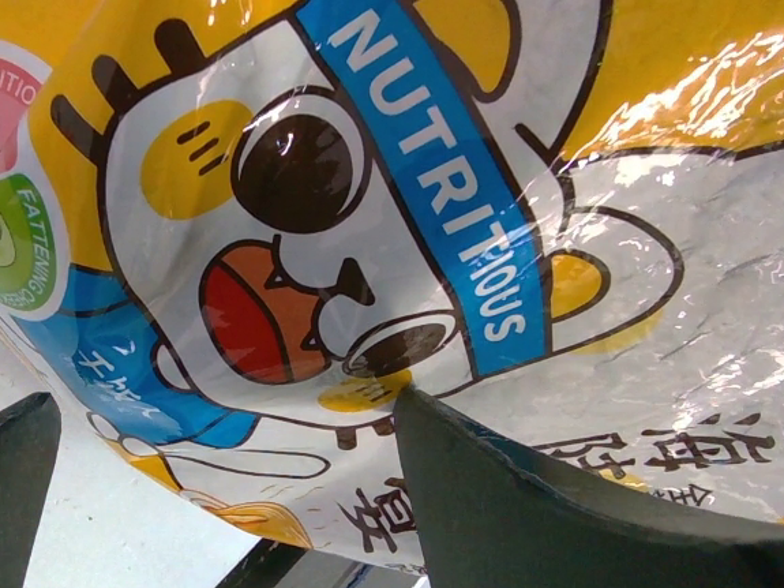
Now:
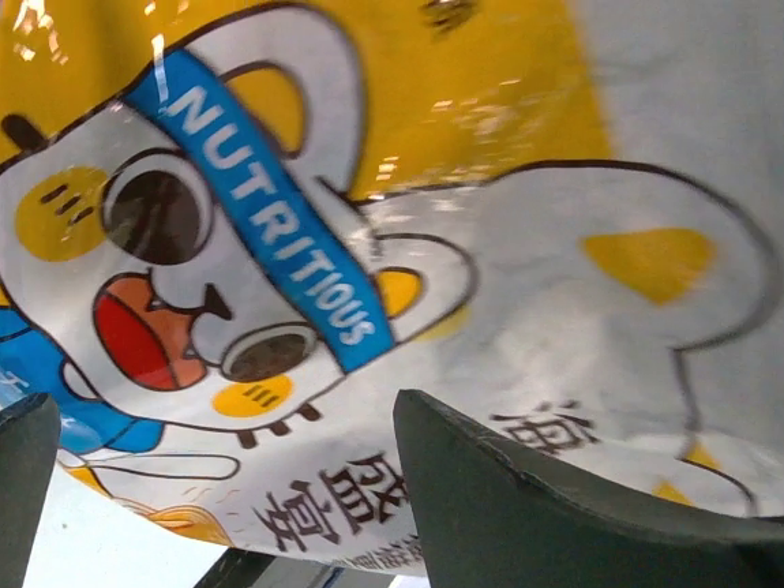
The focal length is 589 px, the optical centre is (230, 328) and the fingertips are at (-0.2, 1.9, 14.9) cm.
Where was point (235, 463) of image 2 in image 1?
[324, 462]
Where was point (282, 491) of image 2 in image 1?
[375, 488]
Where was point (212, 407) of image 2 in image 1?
[317, 401]
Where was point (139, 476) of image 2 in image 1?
[218, 470]
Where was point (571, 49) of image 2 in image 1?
out of view
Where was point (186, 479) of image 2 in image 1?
[267, 476]
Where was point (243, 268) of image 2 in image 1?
[394, 241]
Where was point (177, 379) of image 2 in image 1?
[291, 372]
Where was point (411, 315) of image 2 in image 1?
[581, 318]
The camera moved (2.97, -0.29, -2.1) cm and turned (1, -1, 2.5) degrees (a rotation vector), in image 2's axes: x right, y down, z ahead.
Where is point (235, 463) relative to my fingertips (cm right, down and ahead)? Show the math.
Same point in image 1: (324, 462)
Lens distortion: small
Corrected for the turn = (324, 462) rotated by (-1, 1, -2.5) degrees = (341, 469)
Shift in x = 341 - 235 = 106 px
Pixels from centre = 341 - 230 = 111 px
Depth = (focal length × move right - pixels from centre × move ahead) / shift = (589 × 2.97 - 111 × (-2.1)) / 106 = (1749.33 - (-233.1)) / 106 = 1982.43 / 106 = 18.7 cm
Right of the camera = (x - centre x) × depth / focal length = (235 - 230) × 18.7 / 589 = 0.2 cm
Down from the camera = (y - centre y) × depth / focal length = (463 - 328) × 18.7 / 589 = 4.3 cm
From the fingertips = (right, down, depth) - fingertips = (0.2, 4.3, 18.7) - (-0.2, 1.9, 14.9) = (0.4, 2.4, 3.8) cm
Would closing now pinch that exact spot? no
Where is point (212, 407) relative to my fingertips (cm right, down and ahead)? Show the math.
Same point in image 1: (317, 401)
Lens distortion: small
Corrected for the turn = (317, 401) rotated by (-1, 1, -2.5) degrees = (331, 408)
Shift in x = 331 - 212 = 119 px
Pixels from centre = 331 - 230 = 101 px
Depth = (focal length × move right - pixels from centre × move ahead) / shift = (589 × 2.97 - 101 × (-2.1)) / 119 = (1749.33 - (-212.1)) / 119 = 1961.43 / 119 = 16.5 cm
Right of the camera = (x - centre x) × depth / focal length = (212 - 230) × 16.5 / 589 = -0.5 cm
Down from the camera = (y - centre y) × depth / focal length = (407 - 328) × 16.5 / 589 = 2.2 cm
From the fingertips = (right, down, depth) - fingertips = (-0.5, 2.2, 16.5) - (-0.2, 1.9, 14.9) = (-0.3, 0.3, 1.6) cm
Would closing now pinch that exact spot? maybe
